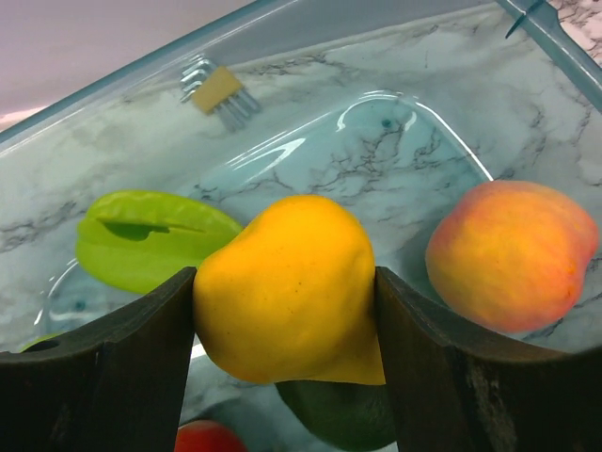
> For a grab at the centre of this view, which way should the robot correct to get the red fruit @ (199,435), left or right?
A) right
B) left
B
> Taking the glossy light green fake fruit @ (138,235) as zero, is the gripper's sideways error toward the camera's right or left?
A) left
B) right
B
> Which side edge of the frame is the glossy light green fake fruit @ (138,235) farthest from: right or left?
A) right
B) left
A
> If you cut the picture in two and binned the half without the red fruit @ (199,435), which half, right or left, did you bin?
A) right
B) left
A
